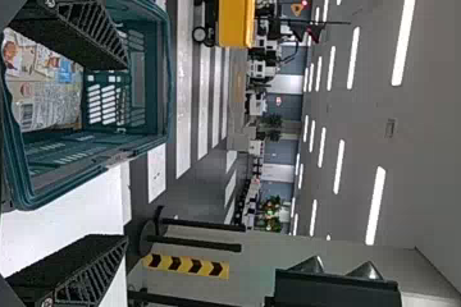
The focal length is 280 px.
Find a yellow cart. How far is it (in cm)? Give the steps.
Location: (234, 22)
Edge pixels: (205, 24), (254, 24)
Span in the image = 254 - 205 = 49 px
Physical span: about 60.4 cm
Distance = focal length * physical span / span in the image = 280 * 60.4 / 49 = 345.1 cm
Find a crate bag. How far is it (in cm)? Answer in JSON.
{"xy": [51, 106], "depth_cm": 36.0}
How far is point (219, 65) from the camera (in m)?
5.096
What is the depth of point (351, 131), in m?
5.629
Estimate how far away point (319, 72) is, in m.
9.975
